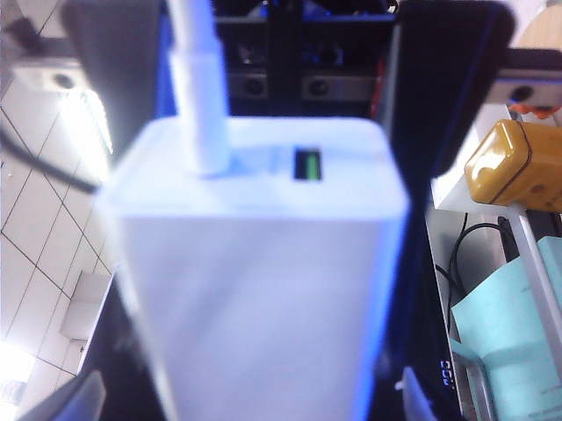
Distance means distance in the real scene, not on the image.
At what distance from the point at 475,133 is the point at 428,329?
0.244m

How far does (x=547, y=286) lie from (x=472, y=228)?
0.884 ft

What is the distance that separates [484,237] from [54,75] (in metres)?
0.639

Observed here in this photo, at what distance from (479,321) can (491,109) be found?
25.5cm

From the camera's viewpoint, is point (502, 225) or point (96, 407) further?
point (502, 225)

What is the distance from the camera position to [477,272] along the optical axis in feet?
2.038

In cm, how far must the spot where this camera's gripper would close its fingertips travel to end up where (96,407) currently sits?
3.5

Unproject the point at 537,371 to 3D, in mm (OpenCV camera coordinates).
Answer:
(224, 144, 358)

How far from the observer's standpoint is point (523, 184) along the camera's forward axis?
1.337ft

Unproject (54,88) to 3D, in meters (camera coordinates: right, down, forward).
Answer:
(-0.073, -0.039, 0.125)

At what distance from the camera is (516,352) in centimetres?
38.8

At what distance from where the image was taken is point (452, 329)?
503mm

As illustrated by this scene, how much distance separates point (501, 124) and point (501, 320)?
0.200m

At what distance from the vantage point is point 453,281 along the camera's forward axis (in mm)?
619

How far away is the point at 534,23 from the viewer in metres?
0.445

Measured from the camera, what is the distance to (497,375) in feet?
1.349

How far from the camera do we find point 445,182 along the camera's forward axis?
1.714 feet

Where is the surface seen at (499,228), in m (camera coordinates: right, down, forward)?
(0.303, 0.024, 0.577)

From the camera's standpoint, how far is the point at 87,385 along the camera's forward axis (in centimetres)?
8.6

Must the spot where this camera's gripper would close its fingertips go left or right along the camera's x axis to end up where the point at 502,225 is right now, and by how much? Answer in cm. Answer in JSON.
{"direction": "right", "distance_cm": 32.0}

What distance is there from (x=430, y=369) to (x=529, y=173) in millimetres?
214
